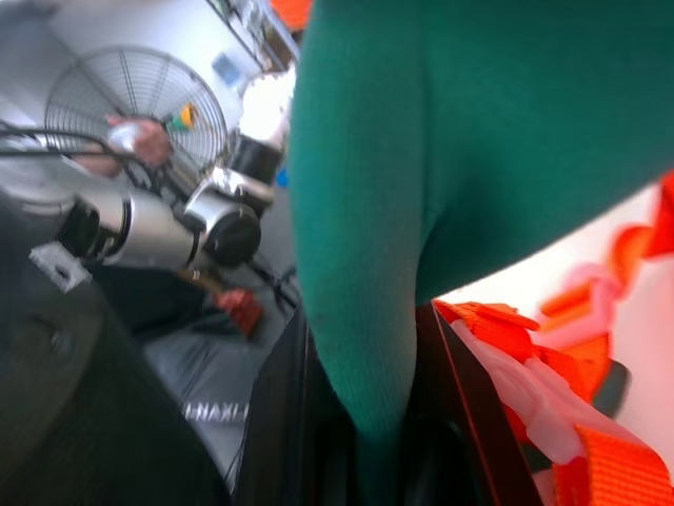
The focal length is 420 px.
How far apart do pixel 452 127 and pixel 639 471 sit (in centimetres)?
7.9

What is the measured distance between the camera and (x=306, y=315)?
0.195 feet

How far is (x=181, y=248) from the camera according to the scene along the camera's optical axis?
0.368m

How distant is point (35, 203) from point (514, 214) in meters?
0.299

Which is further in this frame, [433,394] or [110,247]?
[110,247]

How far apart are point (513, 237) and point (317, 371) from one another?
0.039 m

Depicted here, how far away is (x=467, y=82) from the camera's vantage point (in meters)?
0.060

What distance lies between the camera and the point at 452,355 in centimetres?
6.7

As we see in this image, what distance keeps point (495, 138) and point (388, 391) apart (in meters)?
0.040

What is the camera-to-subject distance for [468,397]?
61 millimetres

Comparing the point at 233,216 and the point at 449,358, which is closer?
the point at 449,358

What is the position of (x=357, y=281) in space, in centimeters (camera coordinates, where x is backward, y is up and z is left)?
(-5.6, -0.4, -0.4)

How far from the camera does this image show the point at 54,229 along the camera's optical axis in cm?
27.5

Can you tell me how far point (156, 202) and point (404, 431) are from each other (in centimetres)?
35.0

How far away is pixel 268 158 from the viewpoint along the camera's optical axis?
391 mm

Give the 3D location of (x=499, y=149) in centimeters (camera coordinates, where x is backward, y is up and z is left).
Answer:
(-6.2, 1.6, -2.5)

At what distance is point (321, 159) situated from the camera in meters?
0.057

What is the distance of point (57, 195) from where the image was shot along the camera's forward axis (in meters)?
0.285

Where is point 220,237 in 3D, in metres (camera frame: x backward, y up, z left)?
(-0.372, 0.013, 0.099)

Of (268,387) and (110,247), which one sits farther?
(110,247)
